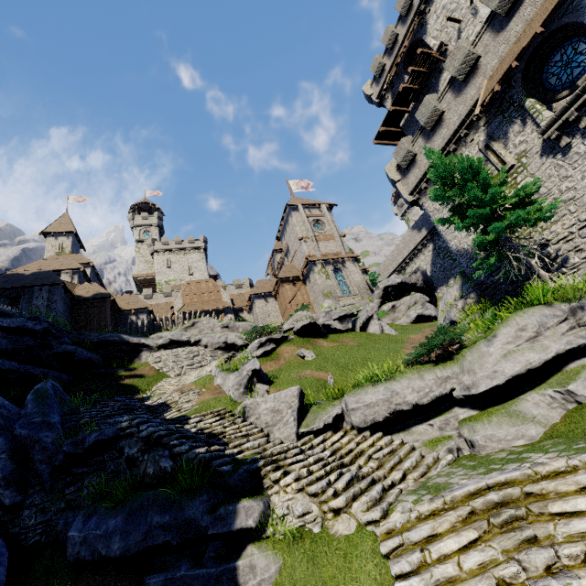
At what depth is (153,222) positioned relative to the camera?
65.9 metres

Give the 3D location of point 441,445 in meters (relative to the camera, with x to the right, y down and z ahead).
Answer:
(4.15, 4.25, 8.17)

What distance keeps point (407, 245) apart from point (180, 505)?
4093cm

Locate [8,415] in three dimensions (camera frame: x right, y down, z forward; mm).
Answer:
(-9976, 4289, 10281)

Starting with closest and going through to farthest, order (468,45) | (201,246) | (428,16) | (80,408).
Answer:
(80,408)
(468,45)
(428,16)
(201,246)

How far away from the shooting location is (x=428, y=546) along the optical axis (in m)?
4.75

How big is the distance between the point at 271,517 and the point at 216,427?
4.30m

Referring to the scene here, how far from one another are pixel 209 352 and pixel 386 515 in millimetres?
19384

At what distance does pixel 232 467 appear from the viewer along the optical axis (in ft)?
24.0

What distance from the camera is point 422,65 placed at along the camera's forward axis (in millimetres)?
25531

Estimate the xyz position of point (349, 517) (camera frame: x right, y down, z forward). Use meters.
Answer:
(1.11, 4.44, 5.79)

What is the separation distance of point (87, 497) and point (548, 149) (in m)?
22.8

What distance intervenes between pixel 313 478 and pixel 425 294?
2621 cm

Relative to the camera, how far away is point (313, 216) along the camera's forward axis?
37.8 metres

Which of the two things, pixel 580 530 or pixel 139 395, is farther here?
pixel 139 395

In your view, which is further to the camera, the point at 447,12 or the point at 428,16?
the point at 428,16

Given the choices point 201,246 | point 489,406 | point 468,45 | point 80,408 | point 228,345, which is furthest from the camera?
point 201,246

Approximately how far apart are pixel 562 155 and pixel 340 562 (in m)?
18.6

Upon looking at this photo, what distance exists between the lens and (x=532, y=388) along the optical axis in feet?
25.9

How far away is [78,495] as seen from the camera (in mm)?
8570

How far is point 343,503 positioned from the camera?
5.84 meters

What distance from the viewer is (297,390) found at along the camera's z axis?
34.0 feet

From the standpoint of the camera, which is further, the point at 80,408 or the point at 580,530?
the point at 80,408
